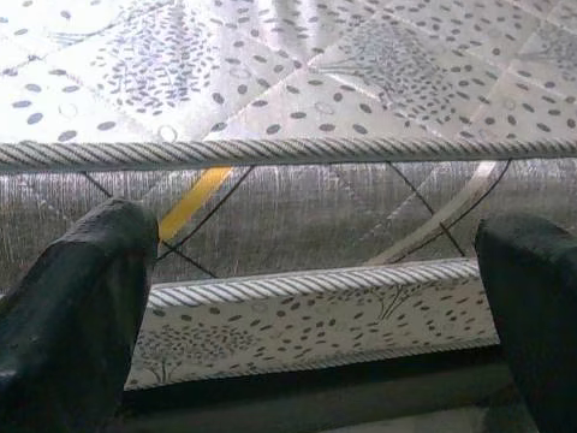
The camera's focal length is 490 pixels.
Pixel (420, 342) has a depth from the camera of 37.2 centimeters.
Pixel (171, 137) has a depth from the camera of 23.0 centimeters.
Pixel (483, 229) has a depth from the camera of 10.2 centimeters.
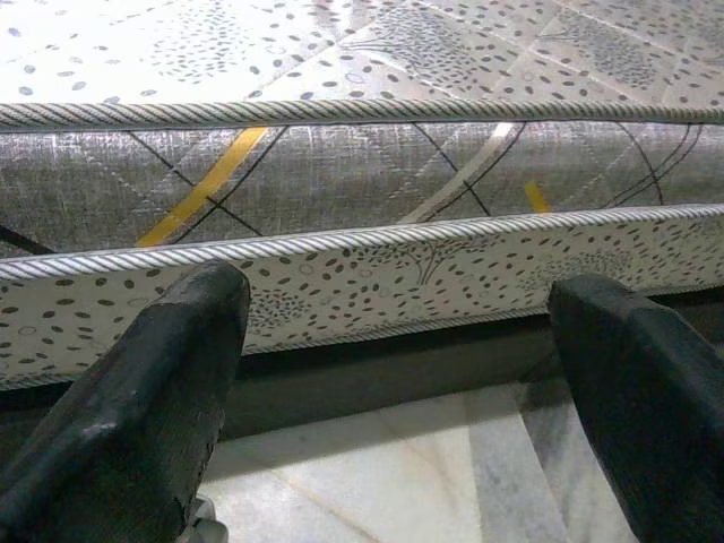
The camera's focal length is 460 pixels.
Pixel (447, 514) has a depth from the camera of 54.4 centimeters.
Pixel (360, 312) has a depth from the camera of 34.5 centimeters.
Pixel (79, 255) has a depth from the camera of 22.8 centimeters.
